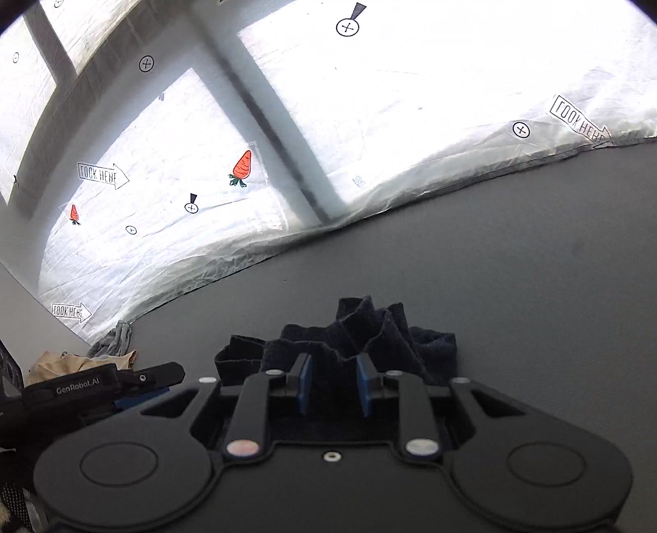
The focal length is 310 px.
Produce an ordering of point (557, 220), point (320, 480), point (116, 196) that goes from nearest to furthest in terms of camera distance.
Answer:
point (320, 480) → point (557, 220) → point (116, 196)

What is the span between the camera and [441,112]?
368mm

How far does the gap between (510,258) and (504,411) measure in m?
0.28

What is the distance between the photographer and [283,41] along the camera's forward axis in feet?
0.98

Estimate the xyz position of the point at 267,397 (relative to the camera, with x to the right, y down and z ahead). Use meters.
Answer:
(-0.018, 0.031, 0.078)

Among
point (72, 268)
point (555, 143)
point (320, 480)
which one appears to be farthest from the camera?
point (72, 268)

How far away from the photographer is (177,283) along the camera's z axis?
25.16 inches

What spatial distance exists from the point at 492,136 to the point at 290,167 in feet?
1.05

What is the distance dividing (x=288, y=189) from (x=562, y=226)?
401 mm

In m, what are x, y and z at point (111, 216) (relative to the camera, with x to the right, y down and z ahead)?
(-0.481, -0.147, 0.519)

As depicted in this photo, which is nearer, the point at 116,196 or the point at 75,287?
the point at 116,196

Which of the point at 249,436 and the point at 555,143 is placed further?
the point at 555,143

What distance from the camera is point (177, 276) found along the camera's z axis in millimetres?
637

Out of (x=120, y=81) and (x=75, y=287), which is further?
(x=75, y=287)

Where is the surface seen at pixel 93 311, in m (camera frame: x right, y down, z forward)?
(-0.702, 0.079, 0.685)

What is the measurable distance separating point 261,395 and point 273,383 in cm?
1.1

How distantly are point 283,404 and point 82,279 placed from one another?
0.88 meters

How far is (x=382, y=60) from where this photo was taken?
31.8cm

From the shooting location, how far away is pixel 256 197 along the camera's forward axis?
48.8 cm

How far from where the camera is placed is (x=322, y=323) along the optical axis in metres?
0.37

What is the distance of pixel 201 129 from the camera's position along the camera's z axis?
39.5 centimetres

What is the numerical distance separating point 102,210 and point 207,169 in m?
0.30

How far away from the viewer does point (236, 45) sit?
0.30 meters
